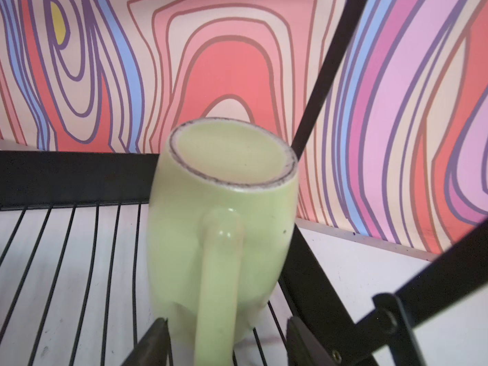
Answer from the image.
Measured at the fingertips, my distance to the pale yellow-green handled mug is five centimetres.
